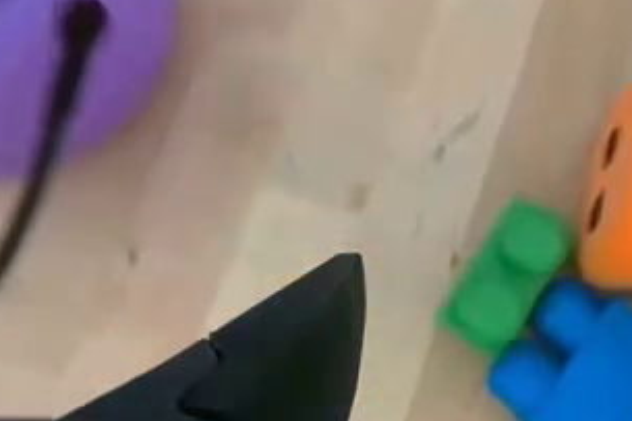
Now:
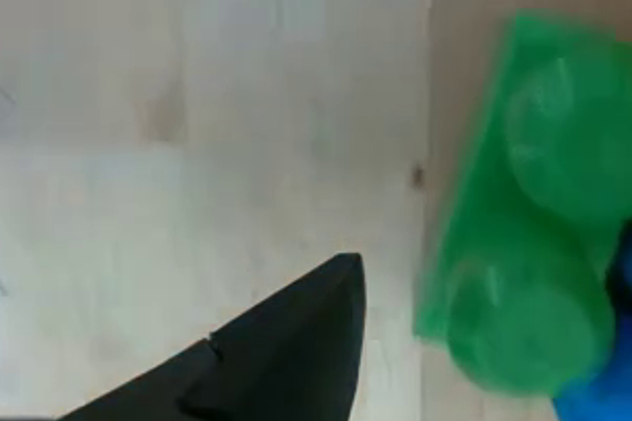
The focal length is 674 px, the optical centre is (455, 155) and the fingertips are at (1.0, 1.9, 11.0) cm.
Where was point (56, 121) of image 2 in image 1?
[312, 189]
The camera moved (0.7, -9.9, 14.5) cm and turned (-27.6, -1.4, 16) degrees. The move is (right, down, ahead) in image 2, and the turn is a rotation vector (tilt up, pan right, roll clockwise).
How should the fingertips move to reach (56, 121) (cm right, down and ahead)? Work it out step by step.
Same point in image 1: (312, 189)
Lens distortion: small
With the camera's turn undone = (312, 189) rotated by (27.6, 1.4, -16) degrees = (286, -108)
Parallax in x = 286 - 56 = 230 px
Pixels from centre = 286 - 455 = -169 px
Depth = (focal length * move right - pixels from centre * move ahead) / parallax = (674 * 0.7 - (-169) * 14.5) / 230 = (471.8 - (-2450.5)) / 230 = 2922.3 / 230 = 12.7 cm
Right of the camera = (x - centre x) * depth / focal length = (56 - 455) * 12.7 / 674 = -7.5 cm
Down from the camera = (y - centre y) * depth / focal length = (121 - 155) * 12.7 / 674 = -0.6 cm
Offset = (right, down, depth) - fingertips = (-7.5, -0.6, 12.7) - (1.0, 1.9, 11.0) = (-8.5, -2.5, 1.7) cm
Between the fingers? no
